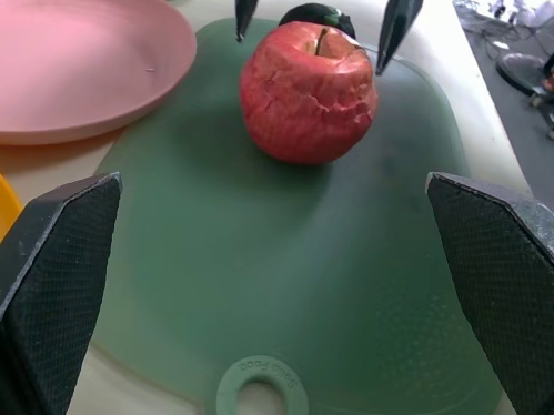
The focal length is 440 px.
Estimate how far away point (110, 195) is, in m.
0.09
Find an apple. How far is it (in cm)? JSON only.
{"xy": [306, 88], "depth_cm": 21.0}
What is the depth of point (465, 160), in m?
0.29
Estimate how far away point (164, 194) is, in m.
0.22
